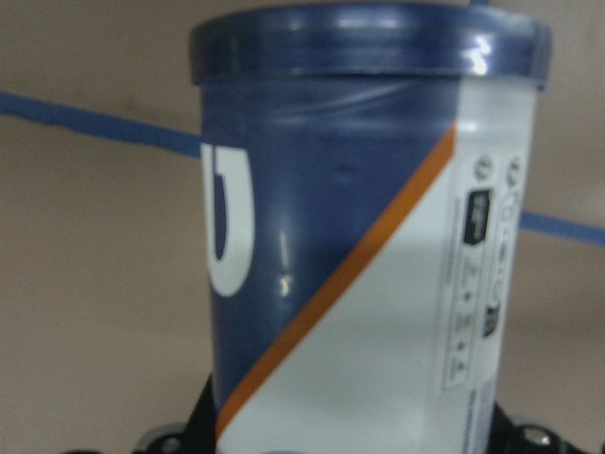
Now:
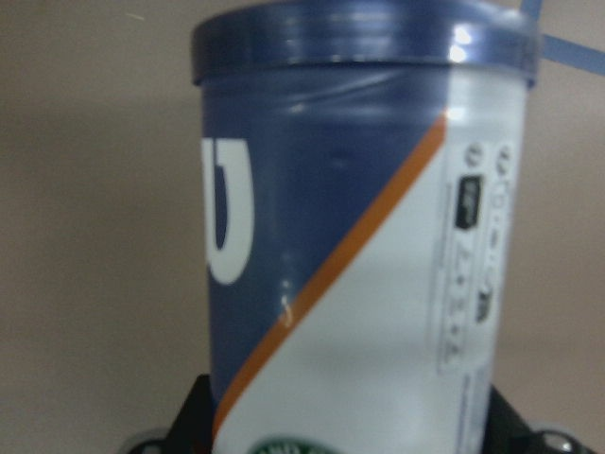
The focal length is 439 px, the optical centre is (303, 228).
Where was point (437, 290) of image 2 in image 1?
moved
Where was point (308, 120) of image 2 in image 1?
moved
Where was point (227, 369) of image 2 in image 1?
on the gripper
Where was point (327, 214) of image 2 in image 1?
moved
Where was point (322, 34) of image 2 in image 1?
moved
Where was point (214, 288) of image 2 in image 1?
on the gripper
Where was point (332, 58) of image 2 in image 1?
moved
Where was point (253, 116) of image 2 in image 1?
moved
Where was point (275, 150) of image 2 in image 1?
moved
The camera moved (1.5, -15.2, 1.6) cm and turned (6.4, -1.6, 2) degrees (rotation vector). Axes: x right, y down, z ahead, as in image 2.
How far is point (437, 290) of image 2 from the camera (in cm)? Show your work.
Same point in image 1: it moved, so can't triangulate
Depth by eye ≈ 9.2 cm
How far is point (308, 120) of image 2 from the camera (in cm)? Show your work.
Same point in image 1: it moved, so can't triangulate
Depth by eye ≈ 7.9 cm
